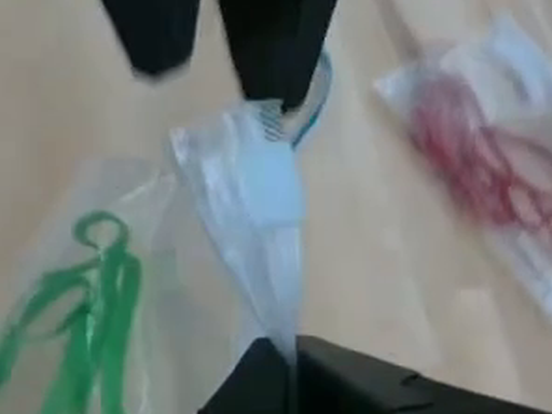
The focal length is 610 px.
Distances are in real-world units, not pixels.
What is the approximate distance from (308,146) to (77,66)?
0.378 feet

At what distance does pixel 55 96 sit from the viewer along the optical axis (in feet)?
0.835

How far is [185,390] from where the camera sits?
8.90 inches

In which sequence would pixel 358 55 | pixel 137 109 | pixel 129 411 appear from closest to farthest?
pixel 129 411 < pixel 137 109 < pixel 358 55

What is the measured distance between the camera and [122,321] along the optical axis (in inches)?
8.91

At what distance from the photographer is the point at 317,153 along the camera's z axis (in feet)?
1.004

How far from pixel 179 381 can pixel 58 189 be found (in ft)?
0.297

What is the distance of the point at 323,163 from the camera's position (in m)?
0.306

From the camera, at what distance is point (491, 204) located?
34.3cm

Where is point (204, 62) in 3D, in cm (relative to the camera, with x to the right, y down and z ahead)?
(-3.5, -7.0, 29.8)

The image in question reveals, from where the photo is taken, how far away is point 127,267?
9.32 inches

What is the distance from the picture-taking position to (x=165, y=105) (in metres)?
0.277

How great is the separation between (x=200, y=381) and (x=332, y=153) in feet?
0.448

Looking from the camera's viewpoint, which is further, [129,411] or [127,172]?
[127,172]

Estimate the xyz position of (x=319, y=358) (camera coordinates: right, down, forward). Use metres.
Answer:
(0.006, 0.023, 0.090)

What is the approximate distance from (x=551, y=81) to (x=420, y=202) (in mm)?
164

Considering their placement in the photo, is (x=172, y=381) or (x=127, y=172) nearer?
(x=172, y=381)
